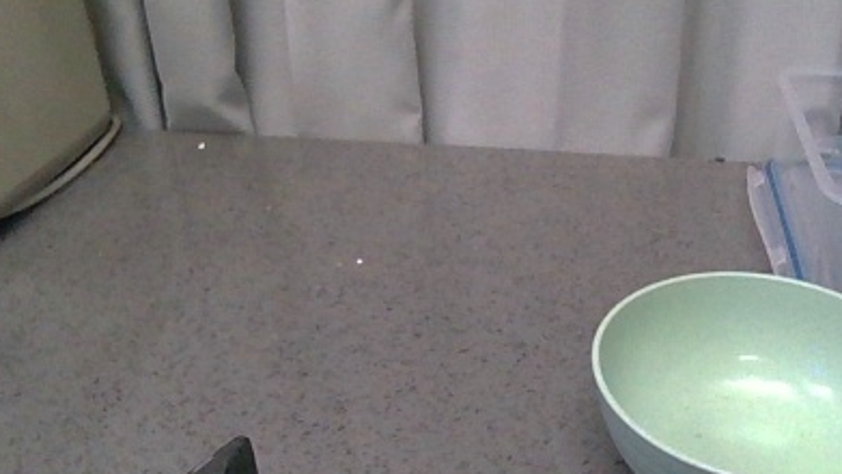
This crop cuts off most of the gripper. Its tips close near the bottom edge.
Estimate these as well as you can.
(1) How far past the fingertips, in the pointing direction, is the green bowl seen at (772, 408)? Report lengths in mm. Answer in a sentence.
Solution: The forward distance from the fingertips along the gripper's axis to the green bowl is 234mm.
(2) What direction, left or right, puts the gripper in line with the green bowl? Answer in a sentence.
Solution: From the hand's current position, the green bowl is to the right.
